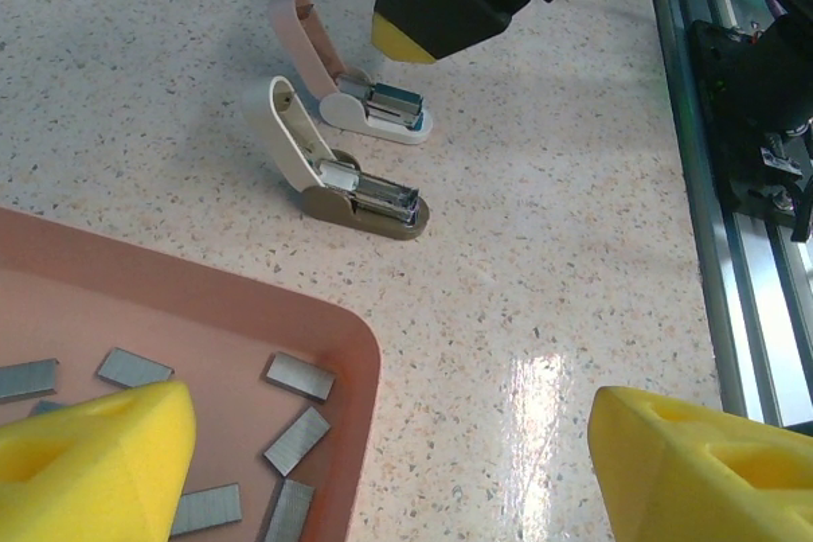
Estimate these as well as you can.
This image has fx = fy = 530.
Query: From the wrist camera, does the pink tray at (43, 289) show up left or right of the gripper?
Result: Left
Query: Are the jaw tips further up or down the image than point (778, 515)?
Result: Up
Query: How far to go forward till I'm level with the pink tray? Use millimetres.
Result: 114 mm
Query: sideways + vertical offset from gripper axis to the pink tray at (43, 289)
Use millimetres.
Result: Left 149 mm, down 54 mm
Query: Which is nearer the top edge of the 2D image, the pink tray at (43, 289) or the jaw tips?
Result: The pink tray at (43, 289)
